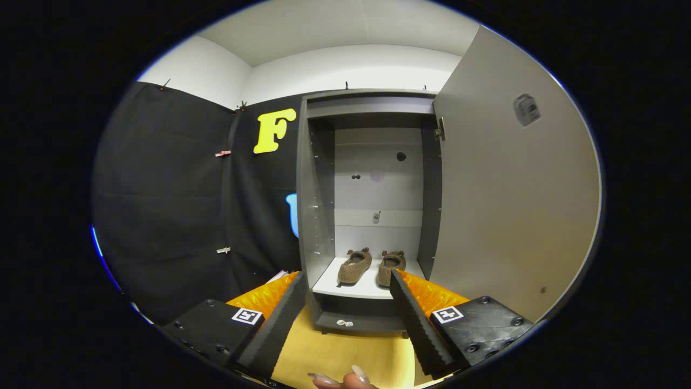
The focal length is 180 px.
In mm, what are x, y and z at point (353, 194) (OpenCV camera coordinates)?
(13, -31, 695)

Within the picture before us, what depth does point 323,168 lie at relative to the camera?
573 mm

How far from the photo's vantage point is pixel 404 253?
0.680 metres

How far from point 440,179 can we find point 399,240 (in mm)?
348

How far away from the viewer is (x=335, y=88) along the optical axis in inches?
31.76

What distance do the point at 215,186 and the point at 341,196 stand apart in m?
0.729

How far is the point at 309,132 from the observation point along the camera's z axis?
439 millimetres

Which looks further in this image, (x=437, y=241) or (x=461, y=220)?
(x=437, y=241)

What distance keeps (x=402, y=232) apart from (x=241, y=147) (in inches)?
37.67

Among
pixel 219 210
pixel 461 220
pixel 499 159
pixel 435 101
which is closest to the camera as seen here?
pixel 499 159

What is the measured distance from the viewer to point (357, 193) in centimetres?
69.3

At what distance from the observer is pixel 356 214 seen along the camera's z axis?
0.701 metres

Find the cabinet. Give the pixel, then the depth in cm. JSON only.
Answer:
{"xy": [316, 189], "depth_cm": 51.5}

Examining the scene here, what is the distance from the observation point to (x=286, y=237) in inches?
33.94

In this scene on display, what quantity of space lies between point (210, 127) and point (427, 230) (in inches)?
46.91

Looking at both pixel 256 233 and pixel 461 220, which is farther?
pixel 256 233

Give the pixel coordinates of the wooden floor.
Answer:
(335, 351)

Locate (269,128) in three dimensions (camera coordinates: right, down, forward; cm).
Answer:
(-42.6, -43.7, 78.6)

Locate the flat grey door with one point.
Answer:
(513,205)

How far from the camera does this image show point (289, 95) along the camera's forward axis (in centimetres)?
74.9
